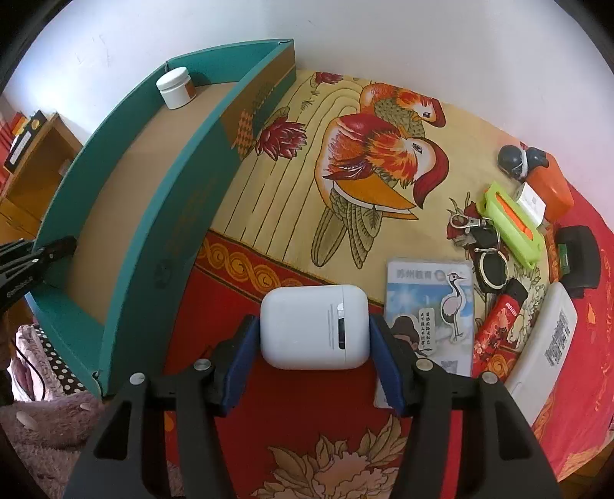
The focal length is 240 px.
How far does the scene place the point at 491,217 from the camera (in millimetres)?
131

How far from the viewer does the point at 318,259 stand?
138mm

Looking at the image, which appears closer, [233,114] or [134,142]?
[233,114]

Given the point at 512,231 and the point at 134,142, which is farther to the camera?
the point at 134,142

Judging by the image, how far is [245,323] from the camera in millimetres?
103

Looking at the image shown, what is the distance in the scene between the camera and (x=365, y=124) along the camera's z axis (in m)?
0.18

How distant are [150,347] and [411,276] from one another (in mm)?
158

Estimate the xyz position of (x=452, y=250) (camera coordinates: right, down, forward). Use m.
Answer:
(0.094, -0.004, 0.136)

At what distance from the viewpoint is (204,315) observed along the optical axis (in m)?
0.13

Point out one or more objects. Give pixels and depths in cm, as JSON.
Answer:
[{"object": "white earbud case", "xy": [313, 327], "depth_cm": 10.4}, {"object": "bed cover", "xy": [291, 215], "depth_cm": 14.9}]

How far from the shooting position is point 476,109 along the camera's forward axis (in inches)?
6.97

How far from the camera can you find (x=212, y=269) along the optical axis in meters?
0.14

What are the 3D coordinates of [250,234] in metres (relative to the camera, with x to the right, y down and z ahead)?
(-0.038, -0.014, 0.146)

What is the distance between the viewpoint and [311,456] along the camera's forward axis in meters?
0.10

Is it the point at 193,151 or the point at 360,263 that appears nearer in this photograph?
the point at 193,151

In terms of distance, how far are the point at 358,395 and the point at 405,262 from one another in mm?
82

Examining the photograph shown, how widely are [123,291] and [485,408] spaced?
148 millimetres

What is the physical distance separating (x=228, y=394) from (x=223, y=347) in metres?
0.02
